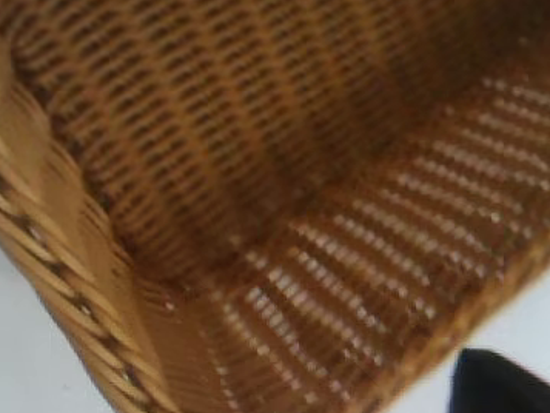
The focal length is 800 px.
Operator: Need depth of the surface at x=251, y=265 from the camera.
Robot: Around 29.9 cm.
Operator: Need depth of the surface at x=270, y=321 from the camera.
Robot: Around 27.8 cm.
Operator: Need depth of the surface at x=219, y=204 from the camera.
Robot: Around 29.1 cm.
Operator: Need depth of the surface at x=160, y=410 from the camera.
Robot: Around 19.5 cm.
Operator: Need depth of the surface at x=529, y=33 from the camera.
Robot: Around 34.7 cm.
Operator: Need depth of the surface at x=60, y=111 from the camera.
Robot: Around 25.7 cm.
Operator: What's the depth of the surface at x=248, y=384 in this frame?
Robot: The surface at x=248, y=384 sits about 25.5 cm away.
